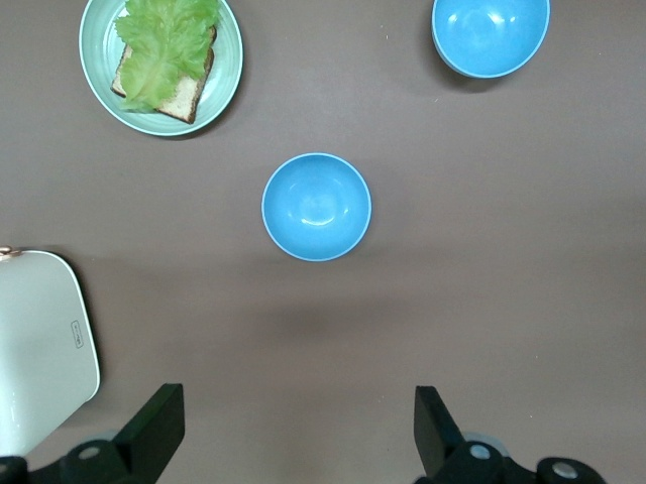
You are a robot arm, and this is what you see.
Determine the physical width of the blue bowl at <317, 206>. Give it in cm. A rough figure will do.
14 centimeters.
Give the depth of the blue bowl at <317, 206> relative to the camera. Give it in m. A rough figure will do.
0.52 meters.
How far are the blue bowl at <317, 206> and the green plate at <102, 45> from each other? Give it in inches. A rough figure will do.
13 inches.
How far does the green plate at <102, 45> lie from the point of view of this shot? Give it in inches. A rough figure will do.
19 inches.
